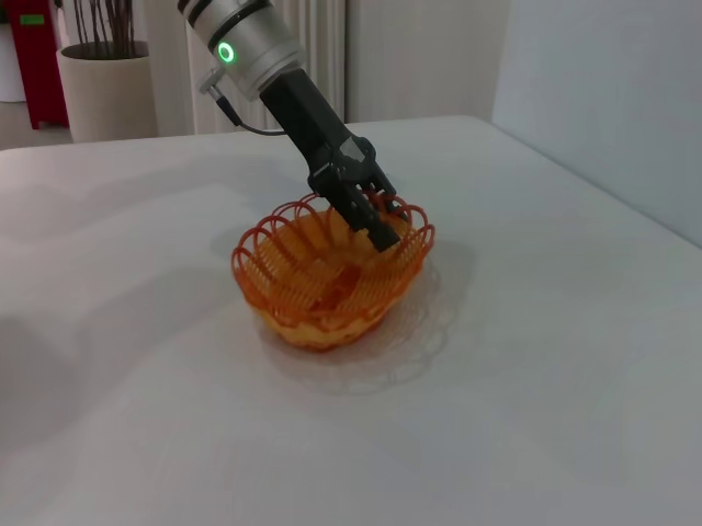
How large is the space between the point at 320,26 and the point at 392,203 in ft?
3.587

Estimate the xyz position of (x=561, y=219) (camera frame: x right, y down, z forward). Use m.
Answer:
(0.183, -0.040, 0.601)

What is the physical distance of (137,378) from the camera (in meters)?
0.394

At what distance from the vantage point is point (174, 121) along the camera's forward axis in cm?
154.3

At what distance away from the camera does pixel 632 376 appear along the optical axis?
406 millimetres

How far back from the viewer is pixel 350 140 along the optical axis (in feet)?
1.421

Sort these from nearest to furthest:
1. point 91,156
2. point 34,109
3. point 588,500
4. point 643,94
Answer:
1. point 588,500
2. point 643,94
3. point 91,156
4. point 34,109

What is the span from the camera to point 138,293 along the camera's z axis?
47.6 cm

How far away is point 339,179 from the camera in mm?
421

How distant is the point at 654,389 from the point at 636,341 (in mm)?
49

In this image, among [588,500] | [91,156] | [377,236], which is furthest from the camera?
[91,156]

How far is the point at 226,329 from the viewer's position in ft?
1.439

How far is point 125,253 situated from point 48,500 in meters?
0.247

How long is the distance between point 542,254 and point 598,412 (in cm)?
18.7

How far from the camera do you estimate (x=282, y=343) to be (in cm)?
42.6

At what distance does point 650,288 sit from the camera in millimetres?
496

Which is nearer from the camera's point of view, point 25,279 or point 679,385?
point 679,385

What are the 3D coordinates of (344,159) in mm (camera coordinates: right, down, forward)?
(-8, -67, 424)

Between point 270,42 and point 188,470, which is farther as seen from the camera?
point 270,42

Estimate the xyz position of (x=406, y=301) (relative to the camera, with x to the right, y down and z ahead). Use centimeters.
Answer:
(3.5, 2.7, 47.4)

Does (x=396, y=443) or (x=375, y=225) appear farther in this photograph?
(x=375, y=225)

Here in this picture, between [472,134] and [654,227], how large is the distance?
0.919 feet

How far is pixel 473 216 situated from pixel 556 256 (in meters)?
0.093
